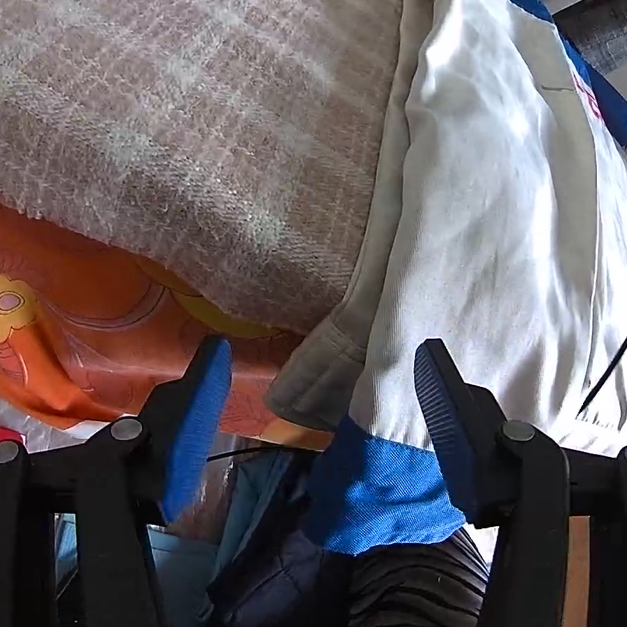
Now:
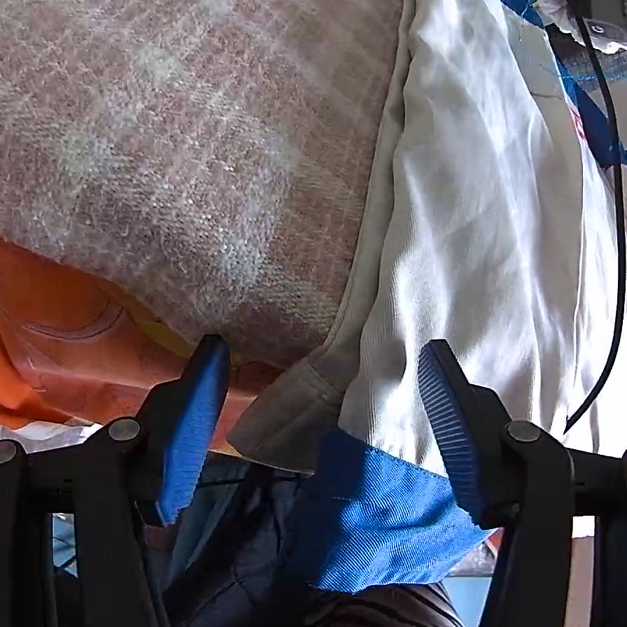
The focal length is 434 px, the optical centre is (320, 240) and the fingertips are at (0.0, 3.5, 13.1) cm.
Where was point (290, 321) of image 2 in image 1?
[310, 279]
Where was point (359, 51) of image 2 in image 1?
[359, 47]
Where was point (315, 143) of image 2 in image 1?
[324, 129]
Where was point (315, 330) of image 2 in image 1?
[334, 288]
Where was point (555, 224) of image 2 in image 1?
[569, 211]
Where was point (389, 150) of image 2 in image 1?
[396, 135]
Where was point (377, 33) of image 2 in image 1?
[376, 30]
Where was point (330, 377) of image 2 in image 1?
[350, 333]
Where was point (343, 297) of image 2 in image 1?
[357, 258]
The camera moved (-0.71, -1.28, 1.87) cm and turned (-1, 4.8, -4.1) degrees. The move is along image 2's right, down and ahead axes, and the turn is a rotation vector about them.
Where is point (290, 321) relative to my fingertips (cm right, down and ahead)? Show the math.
In image 1: (310, 279)
Lens distortion: small
With the camera's turn undone = (310, 279) rotated by (1, -4.8, 4.1) degrees = (271, 269)
Disparity in y = 269 - 321 = -52 px
Pixels from centre = 269 - 240 = 29 px
Depth = (focal length * move down - pixels from centre * move ahead) / disparity = (434 * (-1.28) - 29 * 1.87) / (-52) = (-555.52 - 54.23) / (-52) = -609.75 / (-52) = 11.7 cm
Right of the camera = (x - centre x) * depth / focal length = (290 - 320) * 11.7 / 434 = -0.8 cm
Down from the camera = (y - centre y) * depth / focal length = (321 - 240) * 11.7 / 434 = 2.2 cm
Offset = (right, down, depth) - fingertips = (-0.8, 2.2, 11.7) - (0.0, 3.5, 13.1) = (-0.8, -1.3, -1.4) cm
Between the fingers? maybe
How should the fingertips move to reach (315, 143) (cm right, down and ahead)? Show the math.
In image 1: (324, 129)
Lens distortion: small
With the camera's turn undone = (324, 129) rotated by (1, -4.8, 4.1) degrees = (296, 120)
Disparity in y = 120 - 143 = -23 px
Pixels from centre = 120 - 240 = -120 px
Depth = (focal length * move down - pixels from centre * move ahead) / disparity = (434 * (-1.28) - (-120) * 1.87) / (-23) = (-555.52 - (-224.4)) / (-23) = -331.12 / (-23) = 14.4 cm
Right of the camera = (x - centre x) * depth / focal length = (315 - 320) * 14.4 / 434 = -0.2 cm
Down from the camera = (y - centre y) * depth / focal length = (143 - 240) * 14.4 / 434 = -3.2 cm
Offset = (right, down, depth) - fingertips = (-0.2, -3.2, 14.4) - (0.0, 3.5, 13.1) = (-0.2, -6.7, 1.3) cm
Between the fingers? no
